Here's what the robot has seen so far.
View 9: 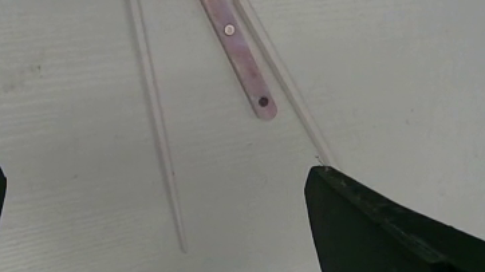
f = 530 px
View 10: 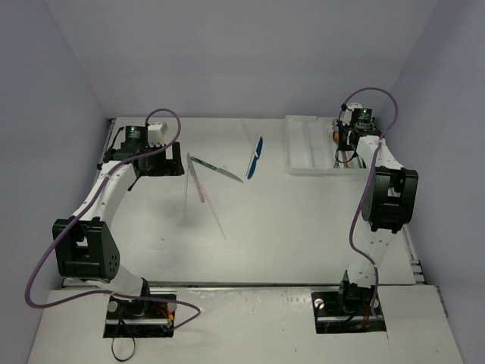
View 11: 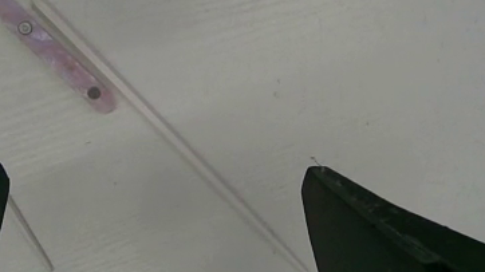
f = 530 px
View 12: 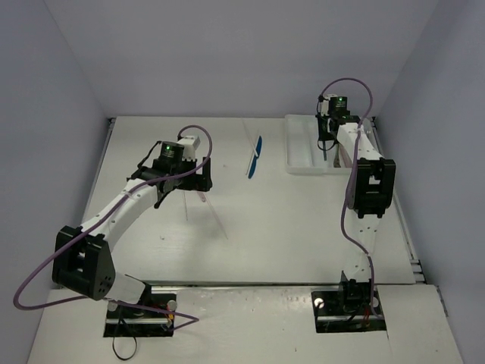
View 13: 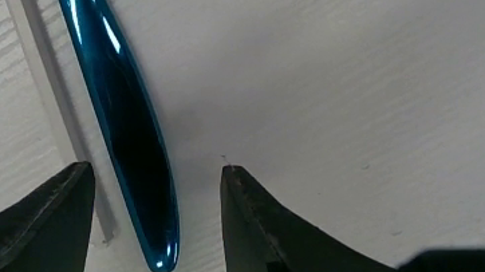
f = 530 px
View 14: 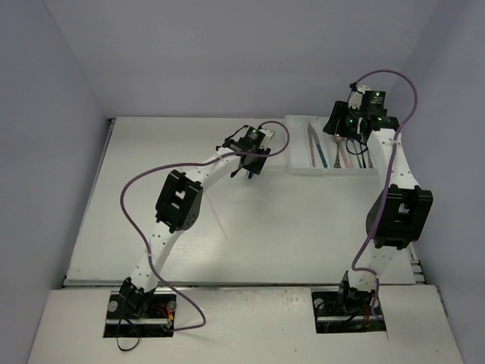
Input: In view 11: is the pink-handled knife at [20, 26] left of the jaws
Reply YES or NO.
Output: YES
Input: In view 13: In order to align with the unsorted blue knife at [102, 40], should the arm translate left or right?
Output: left
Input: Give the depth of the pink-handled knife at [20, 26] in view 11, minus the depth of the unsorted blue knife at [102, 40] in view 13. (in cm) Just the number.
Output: 10.2
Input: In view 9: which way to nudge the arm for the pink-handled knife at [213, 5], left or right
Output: right
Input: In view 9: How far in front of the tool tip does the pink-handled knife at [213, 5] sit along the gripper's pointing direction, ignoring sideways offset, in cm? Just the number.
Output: 14.6
